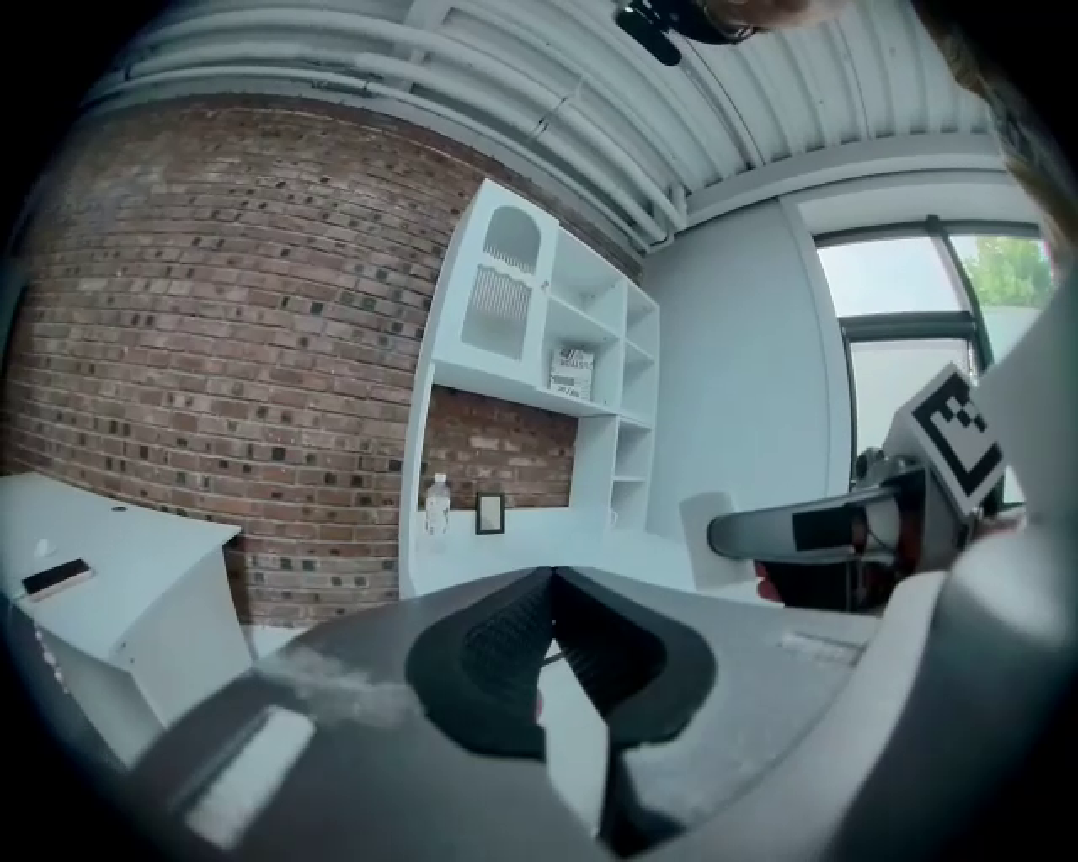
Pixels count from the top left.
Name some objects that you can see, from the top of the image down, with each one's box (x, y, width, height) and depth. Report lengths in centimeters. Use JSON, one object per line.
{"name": "white cabinet", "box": [401, 182, 259, 412], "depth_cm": 67.4}
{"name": "white box", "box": [549, 347, 46, 54], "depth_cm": 103.0}
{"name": "clear plastic bottle", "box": [424, 473, 27, 78], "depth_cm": 64.1}
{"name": "white desk", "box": [401, 508, 379, 98], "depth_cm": 93.4}

